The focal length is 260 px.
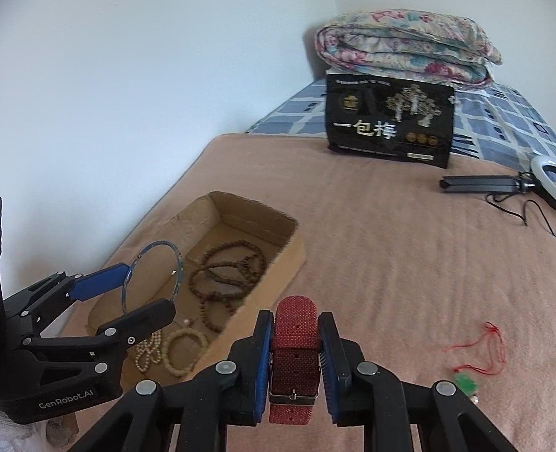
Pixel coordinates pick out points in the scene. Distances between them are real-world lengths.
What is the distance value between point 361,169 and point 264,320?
393 millimetres

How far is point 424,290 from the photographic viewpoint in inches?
10.12

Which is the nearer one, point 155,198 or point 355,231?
point 355,231

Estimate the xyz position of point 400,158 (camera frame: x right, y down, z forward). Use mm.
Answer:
(221, -127, 432)

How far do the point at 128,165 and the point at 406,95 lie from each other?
52.5 centimetres

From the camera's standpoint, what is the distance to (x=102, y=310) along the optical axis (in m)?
0.273

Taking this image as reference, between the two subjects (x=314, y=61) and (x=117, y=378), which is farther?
(x=314, y=61)

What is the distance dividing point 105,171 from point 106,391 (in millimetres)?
434

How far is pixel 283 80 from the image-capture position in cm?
84.1

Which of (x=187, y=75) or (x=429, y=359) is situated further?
(x=187, y=75)

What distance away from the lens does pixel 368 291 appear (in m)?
0.276

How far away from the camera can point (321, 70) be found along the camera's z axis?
107.3 centimetres

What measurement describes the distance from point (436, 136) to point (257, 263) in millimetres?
366

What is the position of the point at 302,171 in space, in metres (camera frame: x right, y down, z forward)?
(0.043, -0.099, 0.469)

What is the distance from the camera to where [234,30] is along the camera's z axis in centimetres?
58.1

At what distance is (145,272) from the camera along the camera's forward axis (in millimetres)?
322

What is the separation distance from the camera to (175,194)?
0.511 m
